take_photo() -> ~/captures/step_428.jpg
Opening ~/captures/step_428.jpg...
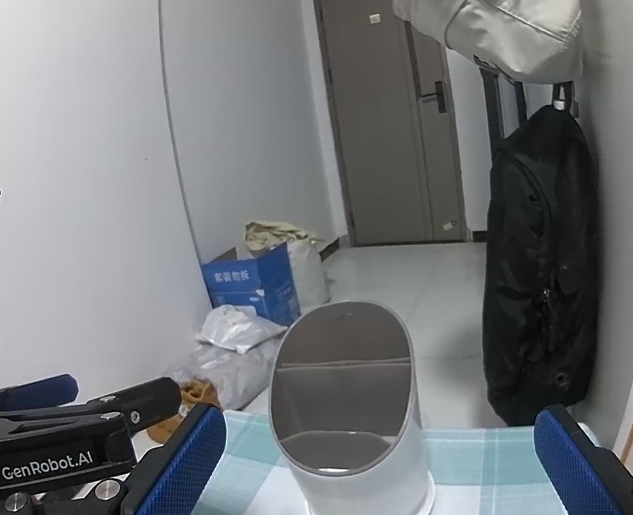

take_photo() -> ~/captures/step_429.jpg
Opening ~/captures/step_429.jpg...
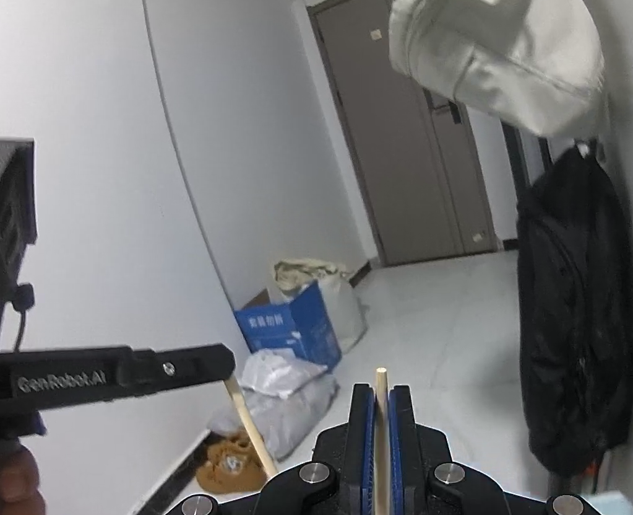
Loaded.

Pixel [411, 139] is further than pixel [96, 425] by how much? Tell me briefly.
Approximately 58.2 inches.

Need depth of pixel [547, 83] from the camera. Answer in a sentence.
Pixel [547, 83] sits about 10.8 inches away.

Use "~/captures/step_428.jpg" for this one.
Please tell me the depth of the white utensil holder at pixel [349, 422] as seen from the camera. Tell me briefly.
Maybe 11.2 inches.

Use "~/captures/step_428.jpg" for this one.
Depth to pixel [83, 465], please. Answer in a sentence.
I'd say 3.8 inches.

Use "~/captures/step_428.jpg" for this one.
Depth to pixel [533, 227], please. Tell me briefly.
Approximately 15.2 inches.

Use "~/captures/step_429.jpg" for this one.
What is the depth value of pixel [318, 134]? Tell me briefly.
97.5 inches or so.

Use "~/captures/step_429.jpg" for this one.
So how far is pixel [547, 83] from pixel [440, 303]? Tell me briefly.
Roughly 68.7 inches in a straight line.

